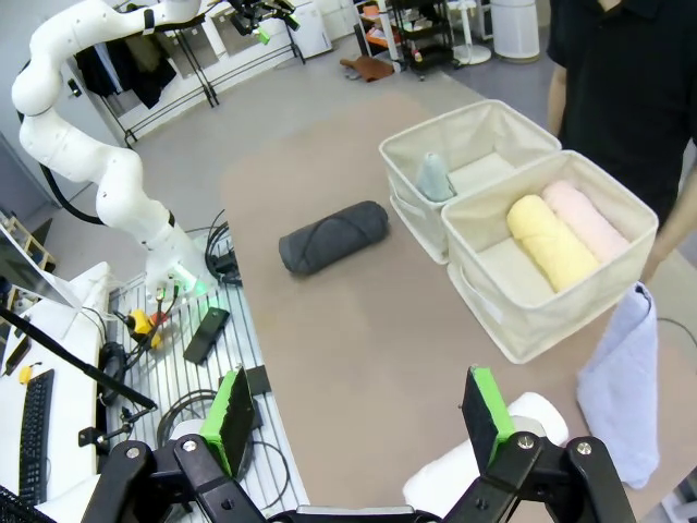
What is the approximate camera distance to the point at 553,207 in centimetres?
60.9

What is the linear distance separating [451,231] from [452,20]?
9.980 ft

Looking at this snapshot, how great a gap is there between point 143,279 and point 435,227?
3.111 ft

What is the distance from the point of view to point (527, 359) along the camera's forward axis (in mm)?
528

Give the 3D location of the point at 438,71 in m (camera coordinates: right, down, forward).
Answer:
(0.727, -1.647, 2.939)

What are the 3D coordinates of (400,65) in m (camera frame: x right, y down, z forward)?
(0.425, -1.744, 3.053)

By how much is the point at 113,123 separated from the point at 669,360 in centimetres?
461.0

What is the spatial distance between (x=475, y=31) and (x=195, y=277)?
11.147ft

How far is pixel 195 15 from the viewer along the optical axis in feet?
2.33

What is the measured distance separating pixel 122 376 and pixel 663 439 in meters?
1.13

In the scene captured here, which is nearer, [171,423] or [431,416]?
[431,416]

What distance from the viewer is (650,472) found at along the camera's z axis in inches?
13.83

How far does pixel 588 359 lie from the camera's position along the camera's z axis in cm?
50.6

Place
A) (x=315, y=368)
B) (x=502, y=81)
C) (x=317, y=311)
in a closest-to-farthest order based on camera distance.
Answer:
(x=315, y=368) < (x=317, y=311) < (x=502, y=81)

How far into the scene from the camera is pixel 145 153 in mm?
3521

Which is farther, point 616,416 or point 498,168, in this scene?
point 498,168

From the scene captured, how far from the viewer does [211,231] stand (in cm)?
111.2

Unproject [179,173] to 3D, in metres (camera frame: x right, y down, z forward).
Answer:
(-1.393, -0.790, 2.959)

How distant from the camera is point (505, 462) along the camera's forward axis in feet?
0.29

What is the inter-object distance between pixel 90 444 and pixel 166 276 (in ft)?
1.57

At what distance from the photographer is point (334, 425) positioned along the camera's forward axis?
1.836ft

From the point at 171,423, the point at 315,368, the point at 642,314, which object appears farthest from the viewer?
the point at 171,423

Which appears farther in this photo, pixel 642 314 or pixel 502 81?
pixel 502 81
